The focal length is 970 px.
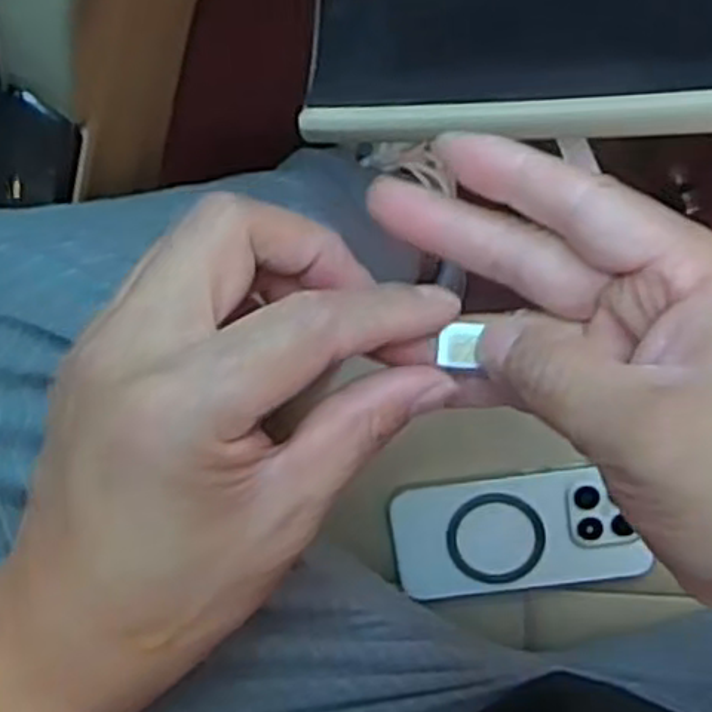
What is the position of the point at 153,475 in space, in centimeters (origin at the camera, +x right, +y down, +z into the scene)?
(-4.5, 2.7, 22.9)

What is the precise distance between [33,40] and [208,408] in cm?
23.0

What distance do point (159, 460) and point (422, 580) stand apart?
37.7 centimetres

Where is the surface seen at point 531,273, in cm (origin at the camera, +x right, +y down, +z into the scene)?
(4.9, -2.3, 26.5)

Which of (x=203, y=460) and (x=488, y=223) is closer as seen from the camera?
(x=203, y=460)

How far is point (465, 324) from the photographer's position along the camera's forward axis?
10.67 inches

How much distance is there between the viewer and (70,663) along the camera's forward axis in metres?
0.251

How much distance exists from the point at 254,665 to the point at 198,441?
187 mm

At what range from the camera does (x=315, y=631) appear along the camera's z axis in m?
0.416

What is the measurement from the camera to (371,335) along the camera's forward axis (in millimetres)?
251

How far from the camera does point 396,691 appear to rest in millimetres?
432

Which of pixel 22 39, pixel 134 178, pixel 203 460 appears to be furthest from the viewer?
pixel 134 178

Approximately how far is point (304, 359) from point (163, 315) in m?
0.037

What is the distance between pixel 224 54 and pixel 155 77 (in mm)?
76

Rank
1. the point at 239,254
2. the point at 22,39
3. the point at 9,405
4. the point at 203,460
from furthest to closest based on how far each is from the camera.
1. the point at 22,39
2. the point at 9,405
3. the point at 239,254
4. the point at 203,460

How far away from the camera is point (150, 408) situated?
229mm

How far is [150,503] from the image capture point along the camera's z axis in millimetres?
231

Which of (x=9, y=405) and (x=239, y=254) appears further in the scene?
(x=9, y=405)

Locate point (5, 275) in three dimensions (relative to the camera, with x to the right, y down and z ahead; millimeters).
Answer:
(-115, -27, 335)

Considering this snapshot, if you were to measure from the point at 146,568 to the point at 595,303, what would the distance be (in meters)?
0.134

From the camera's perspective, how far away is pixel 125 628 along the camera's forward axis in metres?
0.247

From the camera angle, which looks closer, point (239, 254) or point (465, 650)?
point (239, 254)

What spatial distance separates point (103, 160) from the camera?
0.500 meters
